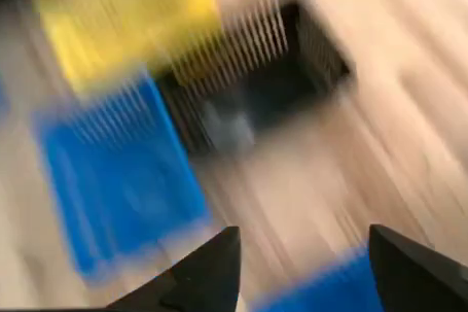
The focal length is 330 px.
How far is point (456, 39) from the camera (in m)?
0.316
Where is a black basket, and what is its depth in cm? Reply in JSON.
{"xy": [257, 72], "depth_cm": 33.3}
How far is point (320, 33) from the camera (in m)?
0.291
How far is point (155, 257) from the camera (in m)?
0.304
